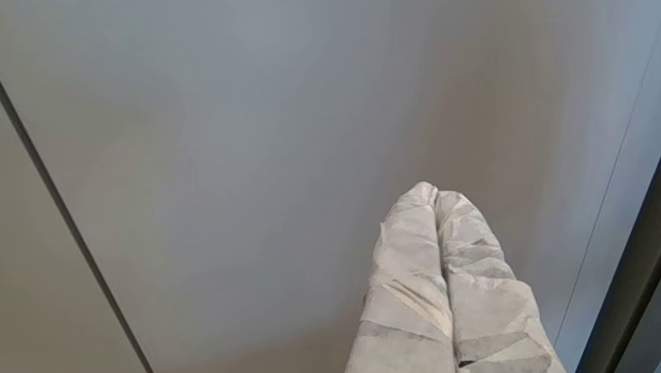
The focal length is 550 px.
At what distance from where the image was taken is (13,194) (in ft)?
1.128

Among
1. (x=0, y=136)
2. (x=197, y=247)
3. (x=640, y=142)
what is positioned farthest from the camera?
(x=640, y=142)

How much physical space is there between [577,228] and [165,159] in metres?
0.424

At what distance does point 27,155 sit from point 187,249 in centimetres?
12.0

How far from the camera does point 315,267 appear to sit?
0.461 m

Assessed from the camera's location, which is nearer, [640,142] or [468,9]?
[468,9]

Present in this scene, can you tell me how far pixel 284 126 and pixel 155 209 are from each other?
10.3 cm

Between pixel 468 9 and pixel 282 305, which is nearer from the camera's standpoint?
pixel 468 9

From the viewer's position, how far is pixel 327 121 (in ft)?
1.257

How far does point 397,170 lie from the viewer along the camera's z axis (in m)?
0.428

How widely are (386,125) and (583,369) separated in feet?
2.032

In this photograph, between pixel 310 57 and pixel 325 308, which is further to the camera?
pixel 325 308

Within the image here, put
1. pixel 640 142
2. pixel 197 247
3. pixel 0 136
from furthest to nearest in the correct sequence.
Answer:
pixel 640 142, pixel 197 247, pixel 0 136

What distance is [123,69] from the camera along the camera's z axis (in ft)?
1.055

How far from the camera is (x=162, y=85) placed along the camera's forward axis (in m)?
0.334

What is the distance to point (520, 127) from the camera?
446mm

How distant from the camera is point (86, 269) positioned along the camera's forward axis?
1.281ft

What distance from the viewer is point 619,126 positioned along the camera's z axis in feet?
1.608

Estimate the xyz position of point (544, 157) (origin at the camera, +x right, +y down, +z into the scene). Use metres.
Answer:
(0.192, -0.027, 0.477)

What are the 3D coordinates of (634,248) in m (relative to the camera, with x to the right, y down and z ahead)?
(0.378, 0.076, 0.639)

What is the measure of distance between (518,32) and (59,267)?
1.173 ft

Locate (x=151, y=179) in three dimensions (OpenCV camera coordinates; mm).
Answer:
(-114, -3, 367)

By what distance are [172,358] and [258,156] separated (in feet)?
0.678
